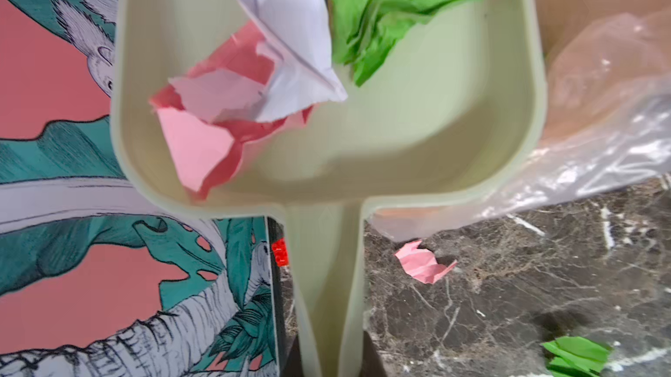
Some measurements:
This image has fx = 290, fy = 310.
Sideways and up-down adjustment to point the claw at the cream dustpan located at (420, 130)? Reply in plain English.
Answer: Move 3.4 cm to the right and 5.4 cm up.
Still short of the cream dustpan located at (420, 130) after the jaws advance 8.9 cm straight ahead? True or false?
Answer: False.
